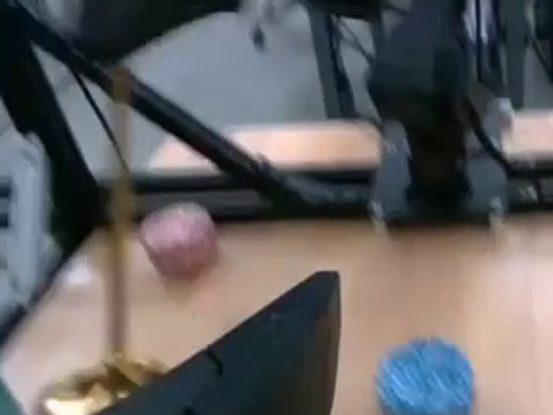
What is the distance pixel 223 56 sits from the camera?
3.265m

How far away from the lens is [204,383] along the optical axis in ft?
0.229

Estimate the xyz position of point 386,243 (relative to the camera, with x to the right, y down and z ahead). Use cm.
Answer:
(9.9, 3.2, 55.3)

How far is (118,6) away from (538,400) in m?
0.341

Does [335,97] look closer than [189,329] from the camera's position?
No

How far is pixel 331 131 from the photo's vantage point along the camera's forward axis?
73.4 centimetres

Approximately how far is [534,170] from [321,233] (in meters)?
0.211

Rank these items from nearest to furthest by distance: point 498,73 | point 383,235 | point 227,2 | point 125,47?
1. point 125,47
2. point 227,2
3. point 383,235
4. point 498,73

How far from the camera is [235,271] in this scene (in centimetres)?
57.2

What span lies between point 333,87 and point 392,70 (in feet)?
4.923

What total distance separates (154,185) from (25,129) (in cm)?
13.0

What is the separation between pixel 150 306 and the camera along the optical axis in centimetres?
56.3

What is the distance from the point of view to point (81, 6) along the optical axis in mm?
208

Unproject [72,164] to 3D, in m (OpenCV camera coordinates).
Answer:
(-0.189, -0.042, 0.642)

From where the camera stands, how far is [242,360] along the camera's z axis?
74 mm

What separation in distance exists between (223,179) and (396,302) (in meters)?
0.247

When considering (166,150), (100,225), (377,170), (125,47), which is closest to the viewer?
(125,47)

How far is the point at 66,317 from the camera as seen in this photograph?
576 millimetres

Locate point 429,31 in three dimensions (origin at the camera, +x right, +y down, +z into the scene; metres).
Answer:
(0.117, -0.136, 0.466)

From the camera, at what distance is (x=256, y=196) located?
0.632 metres

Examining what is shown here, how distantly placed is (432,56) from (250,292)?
24.7 cm

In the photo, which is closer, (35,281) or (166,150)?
(35,281)
